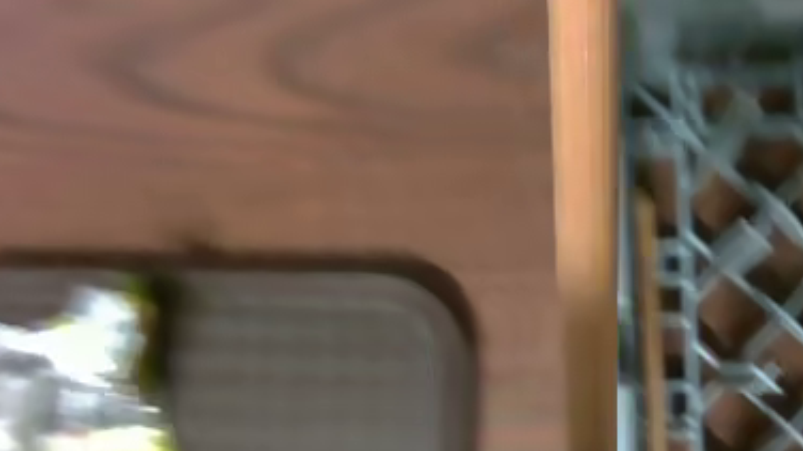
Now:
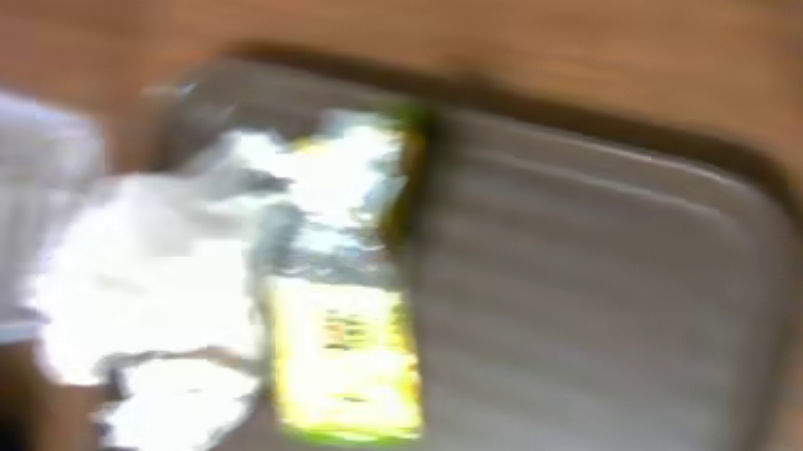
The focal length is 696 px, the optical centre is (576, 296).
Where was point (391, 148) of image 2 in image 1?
[129, 314]
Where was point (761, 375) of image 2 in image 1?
[450, 411]
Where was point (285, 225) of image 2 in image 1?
[48, 394]
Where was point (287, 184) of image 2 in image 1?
[46, 359]
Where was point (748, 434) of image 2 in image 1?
out of view
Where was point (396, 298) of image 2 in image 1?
[158, 431]
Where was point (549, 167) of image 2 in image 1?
[265, 301]
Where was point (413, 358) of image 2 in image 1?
out of view
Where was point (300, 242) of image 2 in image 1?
[65, 404]
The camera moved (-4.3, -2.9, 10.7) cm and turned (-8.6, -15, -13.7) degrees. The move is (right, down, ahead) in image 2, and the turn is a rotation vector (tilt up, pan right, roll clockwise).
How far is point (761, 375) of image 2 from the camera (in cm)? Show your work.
Same point in image 1: (450, 411)
Lens distortion: small
Corrected for the turn = (450, 411) rotated by (8.6, 15, 13.7) degrees = (622, 294)
Disparity in x = 622 - 761 = -139 px
Pixels from centre = 622 - 576 = 46 px
Depth = (focal length × move right - pixels from centre × move ahead) / disparity = (696 × (-4.3) - 46 × 10.7) / (-139) = (-2992.8 - 492.2) / (-139) = -3485 / (-139) = 25.1 cm
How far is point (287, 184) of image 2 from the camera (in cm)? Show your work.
Same point in image 1: (46, 359)
Lens distortion: small
Corrected for the turn = (46, 359) rotated by (8.6, 15, 13.7) degrees = (298, 163)
Disparity in y = 163 - 184 = -21 px
Pixels from centre = 163 - 296 = -133 px
Depth = (focal length × move down - pixels from centre × move ahead) / disparity = (696 × (-2.9) - (-133) × 10.7) / (-21) = (-2018.4 - (-1423.1)) / (-21) = -595.3 / (-21) = 28.3 cm
